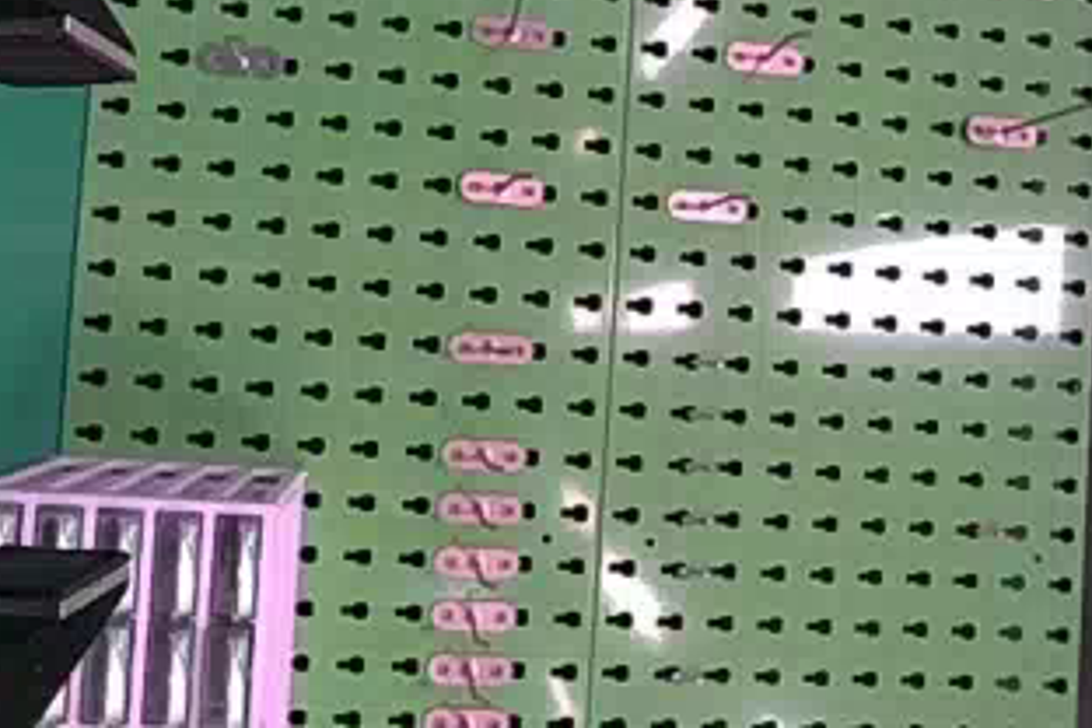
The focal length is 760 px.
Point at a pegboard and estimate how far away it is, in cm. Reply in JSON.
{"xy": [789, 414], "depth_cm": 73.8}
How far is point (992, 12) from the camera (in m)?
0.746
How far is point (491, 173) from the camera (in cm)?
70.2
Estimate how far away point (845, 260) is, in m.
0.724
